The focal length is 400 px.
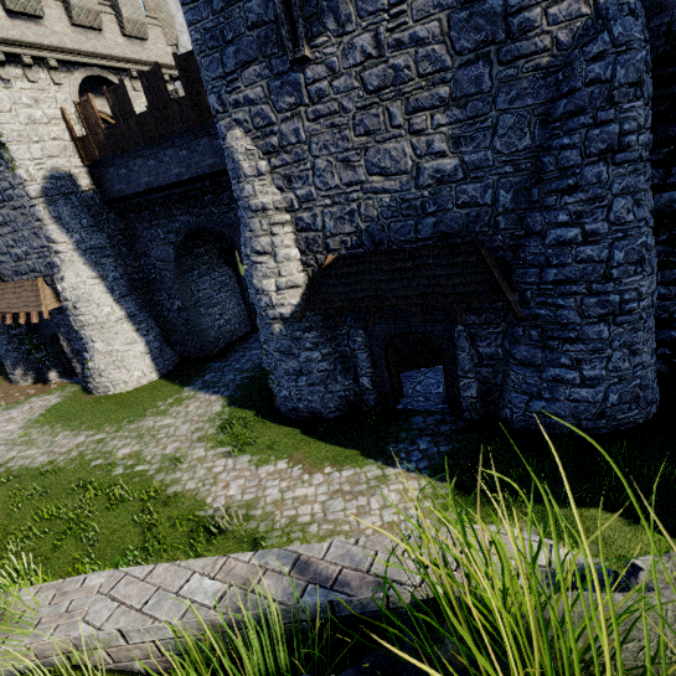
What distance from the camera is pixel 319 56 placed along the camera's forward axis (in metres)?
9.74

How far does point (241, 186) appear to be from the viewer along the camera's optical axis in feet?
39.3

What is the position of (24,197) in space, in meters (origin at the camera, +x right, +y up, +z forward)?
(-12.95, 5.77, 17.11)

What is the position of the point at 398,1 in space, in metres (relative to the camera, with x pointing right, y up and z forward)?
(1.31, 7.09, 8.60)

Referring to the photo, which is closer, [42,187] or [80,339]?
[42,187]

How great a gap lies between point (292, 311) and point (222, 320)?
10.8 metres

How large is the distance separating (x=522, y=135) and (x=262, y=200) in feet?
22.9

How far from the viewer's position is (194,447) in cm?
1370

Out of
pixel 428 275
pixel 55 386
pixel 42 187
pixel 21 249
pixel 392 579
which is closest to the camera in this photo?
pixel 392 579

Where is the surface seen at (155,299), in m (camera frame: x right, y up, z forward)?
(-9.58, 1.99, 21.38)

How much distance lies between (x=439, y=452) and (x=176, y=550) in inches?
278

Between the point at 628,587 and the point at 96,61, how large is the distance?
24826 millimetres

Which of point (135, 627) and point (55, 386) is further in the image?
point (55, 386)

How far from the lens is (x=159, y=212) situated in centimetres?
1863

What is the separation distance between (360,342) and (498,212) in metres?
5.38

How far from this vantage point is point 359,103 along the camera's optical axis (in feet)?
32.1

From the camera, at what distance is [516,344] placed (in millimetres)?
10341

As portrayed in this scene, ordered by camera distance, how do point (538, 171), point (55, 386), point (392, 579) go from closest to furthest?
1. point (392, 579)
2. point (538, 171)
3. point (55, 386)

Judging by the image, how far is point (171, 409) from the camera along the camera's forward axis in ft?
54.7

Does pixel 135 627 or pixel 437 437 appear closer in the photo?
pixel 135 627

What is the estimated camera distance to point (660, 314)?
33.9ft

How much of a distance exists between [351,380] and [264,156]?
7.32m

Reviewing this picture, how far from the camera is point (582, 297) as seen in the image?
8.64 metres
